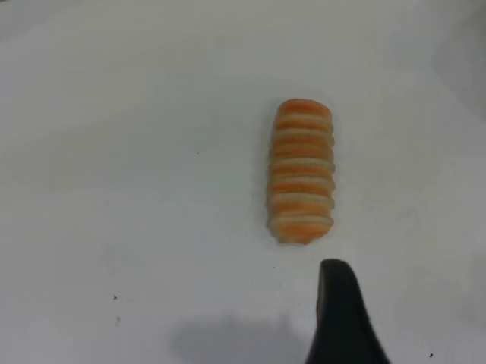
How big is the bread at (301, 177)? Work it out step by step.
Physical span ≈ 14.8 cm
Edges: (301, 99), (301, 243)
Span in pixels = 243 - 99 = 144 px
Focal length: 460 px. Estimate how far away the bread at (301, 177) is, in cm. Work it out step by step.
Distance from the camera = focal length · physical span / span in pixels = 460 · 14.8 / 144 = 47.3 cm
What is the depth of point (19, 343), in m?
0.44
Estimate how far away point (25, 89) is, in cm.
52.2
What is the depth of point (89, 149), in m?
0.50
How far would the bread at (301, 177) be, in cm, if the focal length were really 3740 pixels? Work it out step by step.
Distance from the camera = focal length · physical span / span in pixels = 3740 · 14.8 / 144 = 384.4 cm
